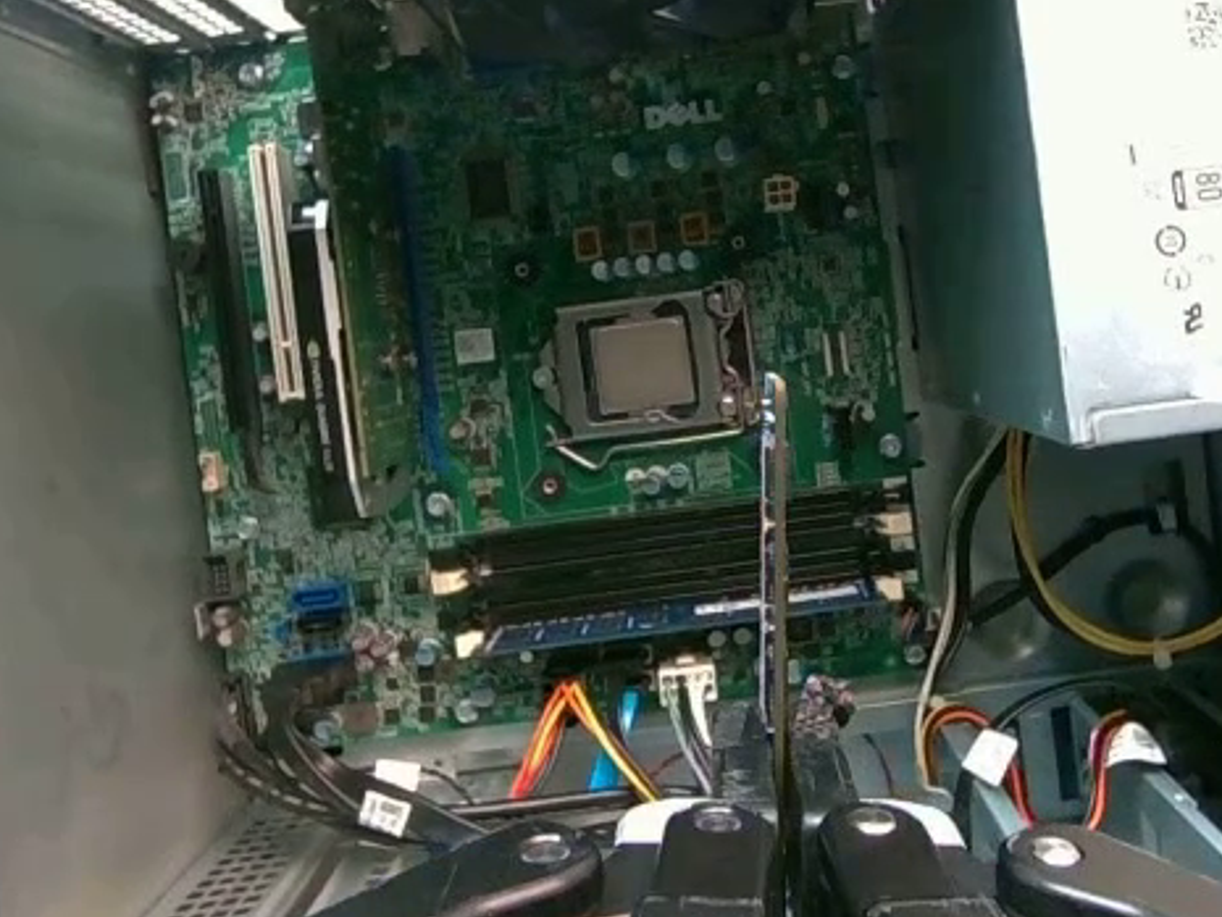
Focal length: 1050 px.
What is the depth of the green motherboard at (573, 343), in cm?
36.2
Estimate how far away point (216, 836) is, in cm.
33.9
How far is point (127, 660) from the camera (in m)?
0.307
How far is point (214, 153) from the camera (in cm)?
35.8
